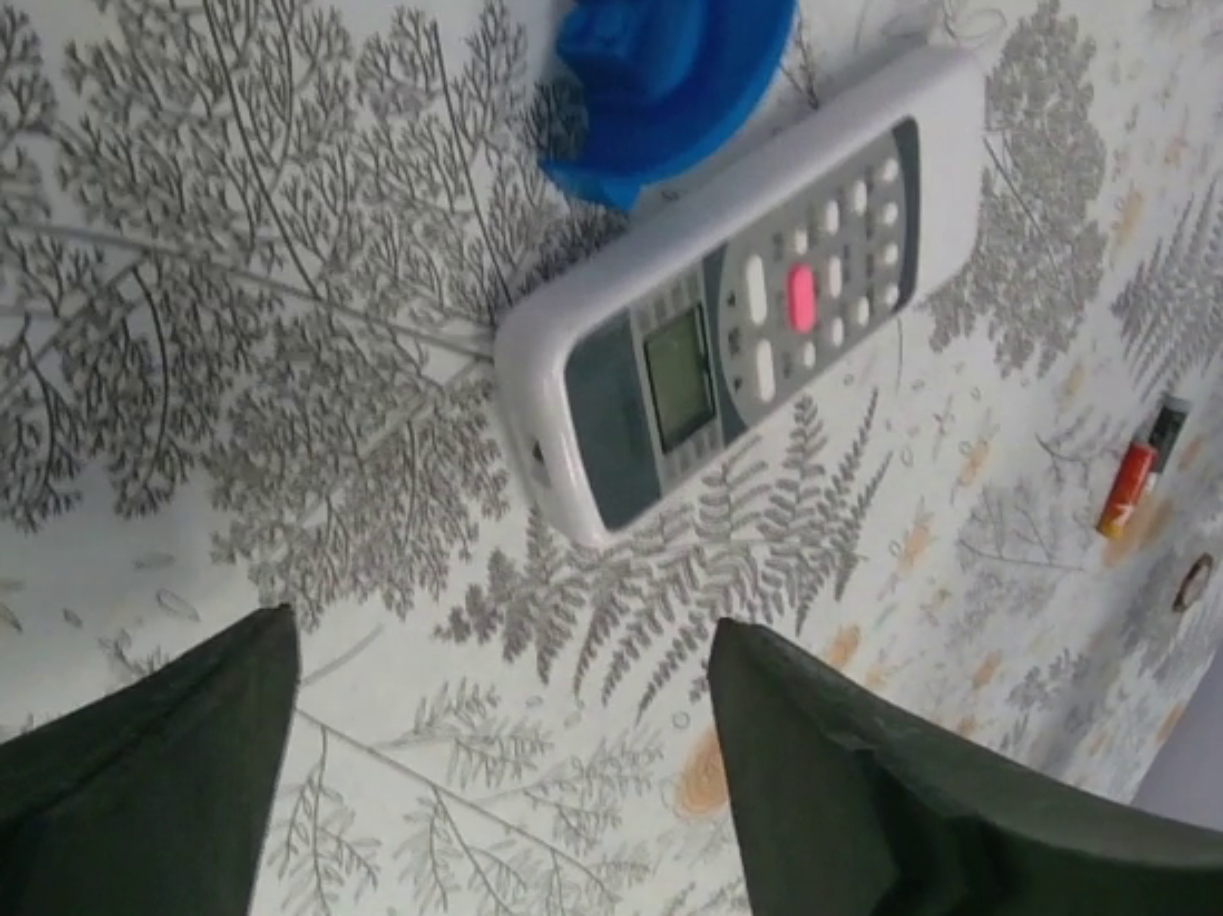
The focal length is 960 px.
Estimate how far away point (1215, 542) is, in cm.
57.7
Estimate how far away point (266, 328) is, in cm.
14.6
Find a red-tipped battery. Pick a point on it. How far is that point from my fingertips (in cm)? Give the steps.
Where the fingertips would meet: at (504, 643), depth ≈ 14.9 cm
Red-tipped battery: at (1135, 469), depth ≈ 41.0 cm
Ahead = object depth - fingertip depth = 41.0 - 14.9 = 26.1 cm
Right of the fingertips ≈ 26.8 cm
Down from the fingertips ≈ -4.2 cm
Distance = √(ahead² + right² + down²) = √(26.1² + 26.8² + (-4.2)²) = 37.6 cm
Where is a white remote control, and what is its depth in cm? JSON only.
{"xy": [662, 346], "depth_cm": 17.6}
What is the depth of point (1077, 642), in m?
0.482
